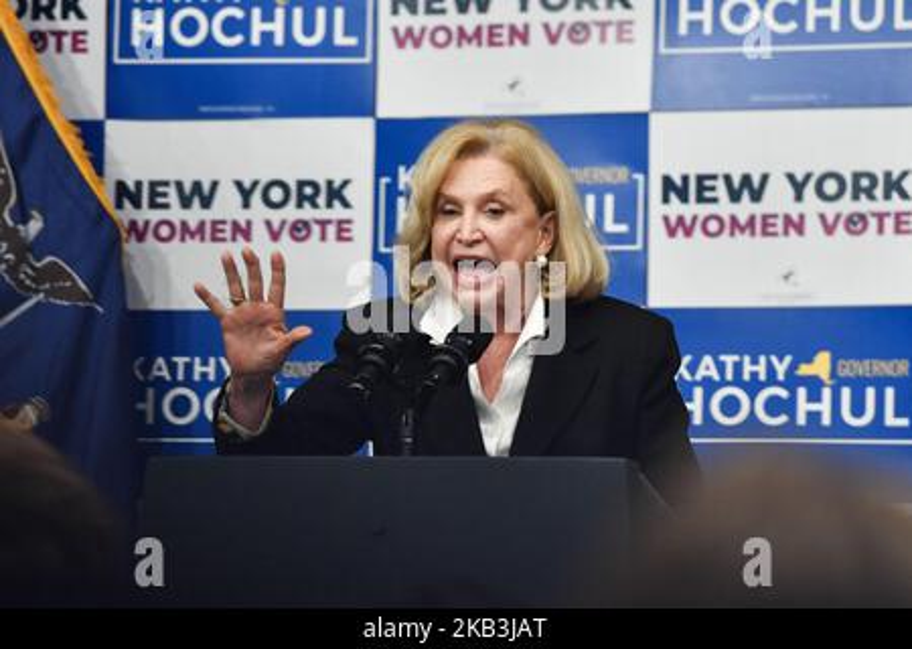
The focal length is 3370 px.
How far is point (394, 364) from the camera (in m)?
4.247
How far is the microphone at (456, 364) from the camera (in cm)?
430.8
